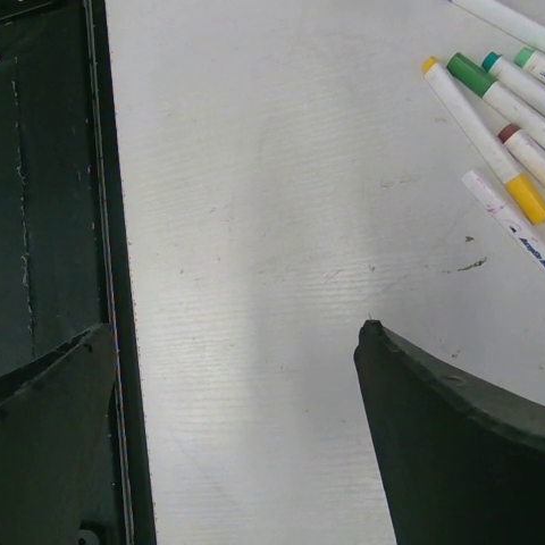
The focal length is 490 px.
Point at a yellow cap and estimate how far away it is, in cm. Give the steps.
Location: (520, 187)
Endpoints: (514, 178), (544, 220)
Apparent size = √((544 - 514)² + (220 - 178)²) = 52 px
Real size ≈ 3.0 cm
Distance = focal length · real size / apparent size = 490 · 3.0 / 52 = 28.3 cm
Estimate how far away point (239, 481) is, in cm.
33.5
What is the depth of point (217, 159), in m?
0.352
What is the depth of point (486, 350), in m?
0.296
